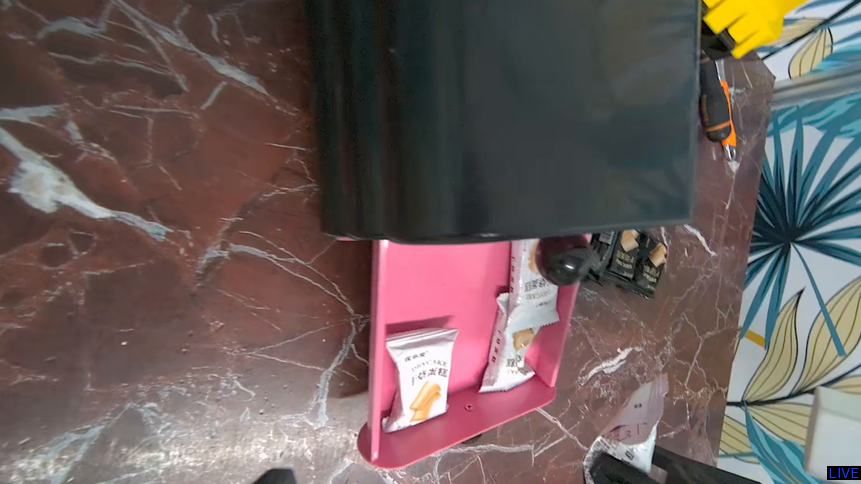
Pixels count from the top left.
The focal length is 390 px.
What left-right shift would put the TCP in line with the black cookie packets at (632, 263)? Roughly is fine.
right 7 in

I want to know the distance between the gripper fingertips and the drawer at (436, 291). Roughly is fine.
7 in

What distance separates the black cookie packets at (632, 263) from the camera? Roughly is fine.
19 in

